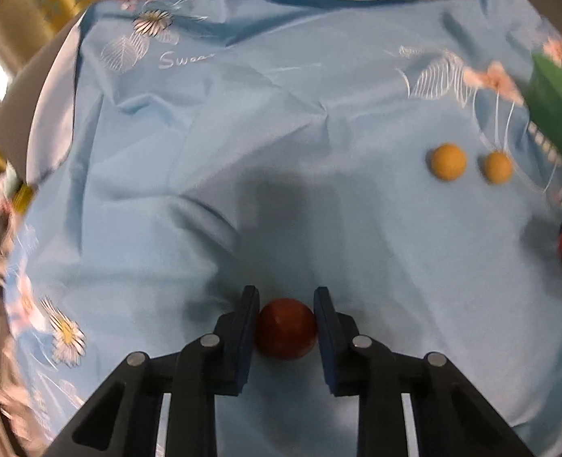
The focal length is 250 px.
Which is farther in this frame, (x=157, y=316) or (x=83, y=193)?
(x=83, y=193)

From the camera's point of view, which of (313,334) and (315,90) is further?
(315,90)

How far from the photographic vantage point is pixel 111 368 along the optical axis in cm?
12.3

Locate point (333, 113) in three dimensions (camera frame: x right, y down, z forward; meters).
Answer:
(0.034, -0.076, 0.150)

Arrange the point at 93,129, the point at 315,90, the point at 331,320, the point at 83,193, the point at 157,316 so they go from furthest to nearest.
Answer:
the point at 93,129 → the point at 83,193 → the point at 315,90 → the point at 157,316 → the point at 331,320

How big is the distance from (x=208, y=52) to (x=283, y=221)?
12.59 inches

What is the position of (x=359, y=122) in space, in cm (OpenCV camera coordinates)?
(5.5, -7.4, 15.7)

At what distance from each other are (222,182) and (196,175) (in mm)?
18

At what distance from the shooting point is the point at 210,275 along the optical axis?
0.374 ft

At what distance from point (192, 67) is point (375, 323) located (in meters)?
0.340

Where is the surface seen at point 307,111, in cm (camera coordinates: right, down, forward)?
(1.7, -7.8, 15.2)

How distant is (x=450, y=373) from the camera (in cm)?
5.3

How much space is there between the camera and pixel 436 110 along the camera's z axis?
0.164 metres

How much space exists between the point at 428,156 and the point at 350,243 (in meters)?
0.093

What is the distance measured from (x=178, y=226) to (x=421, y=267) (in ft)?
0.455

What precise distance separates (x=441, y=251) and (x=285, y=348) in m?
0.107

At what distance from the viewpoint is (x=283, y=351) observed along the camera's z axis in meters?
0.105

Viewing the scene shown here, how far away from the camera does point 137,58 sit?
24.7cm

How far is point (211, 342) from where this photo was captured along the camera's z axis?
76 millimetres

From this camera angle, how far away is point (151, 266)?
0.414 feet

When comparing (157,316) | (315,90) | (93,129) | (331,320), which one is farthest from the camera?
(93,129)

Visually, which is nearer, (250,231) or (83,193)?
(250,231)

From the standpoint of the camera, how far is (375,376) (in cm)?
5.9
